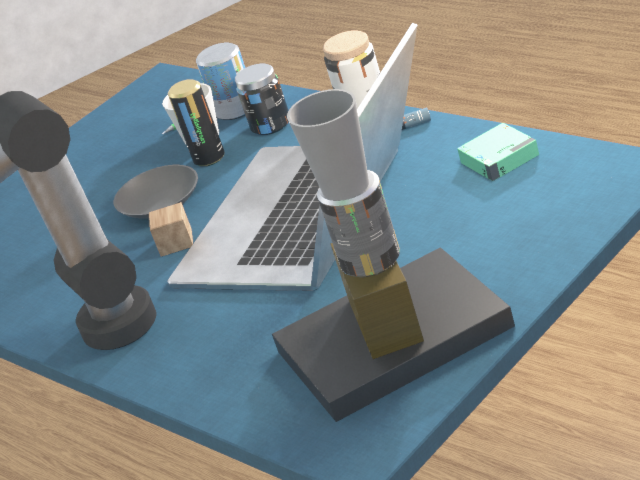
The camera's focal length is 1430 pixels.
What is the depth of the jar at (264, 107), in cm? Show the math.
Real span ~ 11.3 cm
Endpoints: (251, 65), (273, 132)
Span in the image = sqrt((273 - 251)**2 + (132 - 65)**2) = 71 px
Distance = focal length * real span / span in the image = 1430 * 11.3 / 71 = 227.6 cm
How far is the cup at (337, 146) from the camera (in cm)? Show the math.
Real span ~ 12.4 cm
Endpoints: (314, 93), (359, 193)
Span in the image = sqrt((359 - 314)**2 + (193 - 93)**2) = 110 px
Distance = focal length * real span / span in the image = 1430 * 12.4 / 110 = 161.2 cm
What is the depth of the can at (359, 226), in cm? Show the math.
Real span ~ 7.2 cm
Endpoints: (330, 236), (389, 216)
Span in the image = sqrt((389 - 330)**2 + (236 - 216)**2) = 62 px
Distance = focal length * real span / span in the image = 1430 * 7.2 / 62 = 166.1 cm
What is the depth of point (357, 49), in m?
2.168
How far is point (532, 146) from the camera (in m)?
2.016
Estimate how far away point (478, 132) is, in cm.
212.6
